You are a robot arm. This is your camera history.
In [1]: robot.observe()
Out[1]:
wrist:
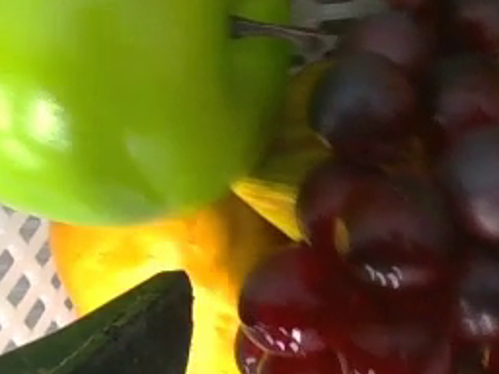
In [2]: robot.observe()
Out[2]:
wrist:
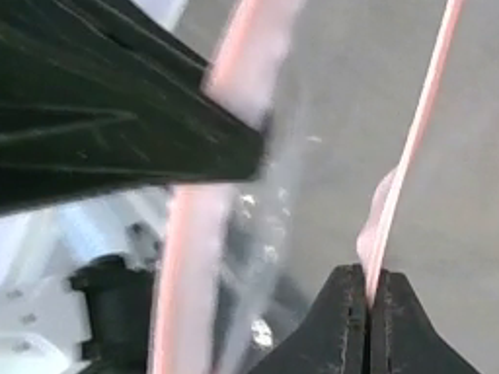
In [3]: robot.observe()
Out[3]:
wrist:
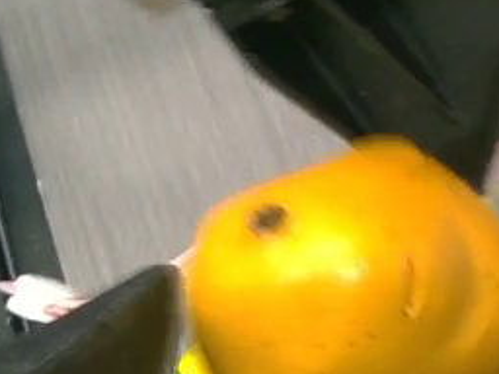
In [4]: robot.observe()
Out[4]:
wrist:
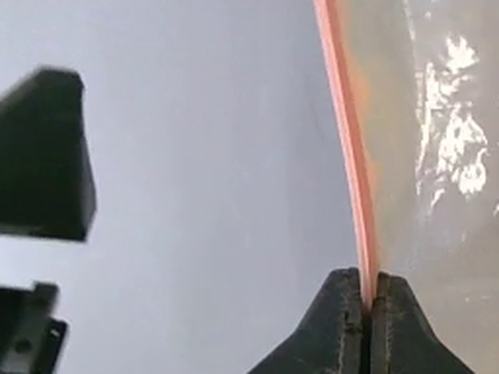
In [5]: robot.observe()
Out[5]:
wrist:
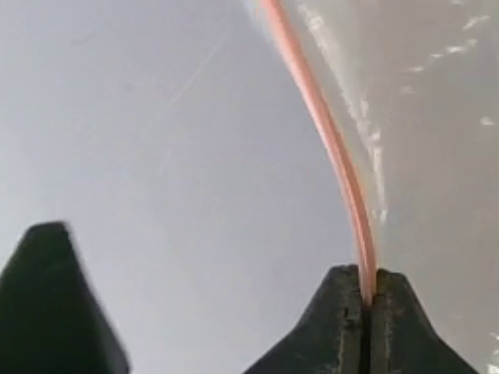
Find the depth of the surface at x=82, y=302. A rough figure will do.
0.28 meters

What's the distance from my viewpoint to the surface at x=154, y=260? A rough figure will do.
0.62 meters

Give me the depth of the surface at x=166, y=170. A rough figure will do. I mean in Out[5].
0.60 meters

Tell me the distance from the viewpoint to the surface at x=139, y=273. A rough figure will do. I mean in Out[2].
0.57 meters

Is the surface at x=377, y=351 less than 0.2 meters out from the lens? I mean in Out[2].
yes

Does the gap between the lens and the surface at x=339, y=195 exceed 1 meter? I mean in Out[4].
no

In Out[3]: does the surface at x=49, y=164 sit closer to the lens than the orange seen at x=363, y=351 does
no

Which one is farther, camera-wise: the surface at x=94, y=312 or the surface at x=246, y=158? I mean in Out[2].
the surface at x=94, y=312

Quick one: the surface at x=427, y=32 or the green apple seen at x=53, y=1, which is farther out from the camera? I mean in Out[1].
the surface at x=427, y=32

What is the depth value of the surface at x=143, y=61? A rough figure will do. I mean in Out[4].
0.63 meters

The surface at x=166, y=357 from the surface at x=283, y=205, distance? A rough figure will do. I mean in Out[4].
0.20 meters

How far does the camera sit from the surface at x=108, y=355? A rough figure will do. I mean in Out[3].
0.12 meters

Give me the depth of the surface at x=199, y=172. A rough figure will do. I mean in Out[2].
0.20 meters

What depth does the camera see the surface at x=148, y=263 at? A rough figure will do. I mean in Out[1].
0.19 meters

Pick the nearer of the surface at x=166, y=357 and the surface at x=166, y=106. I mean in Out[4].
the surface at x=166, y=106

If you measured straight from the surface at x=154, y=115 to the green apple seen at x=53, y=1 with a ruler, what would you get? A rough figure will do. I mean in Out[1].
0.02 meters

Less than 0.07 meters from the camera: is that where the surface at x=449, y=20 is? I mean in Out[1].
no

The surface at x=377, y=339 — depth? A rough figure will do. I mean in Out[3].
0.12 meters

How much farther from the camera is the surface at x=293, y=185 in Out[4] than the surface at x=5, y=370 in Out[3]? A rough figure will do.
0.60 meters

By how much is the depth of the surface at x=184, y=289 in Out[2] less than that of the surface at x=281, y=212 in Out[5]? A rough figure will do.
0.39 meters

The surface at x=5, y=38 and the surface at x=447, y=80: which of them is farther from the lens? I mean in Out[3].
the surface at x=5, y=38

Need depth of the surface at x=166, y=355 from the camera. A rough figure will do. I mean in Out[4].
0.77 meters

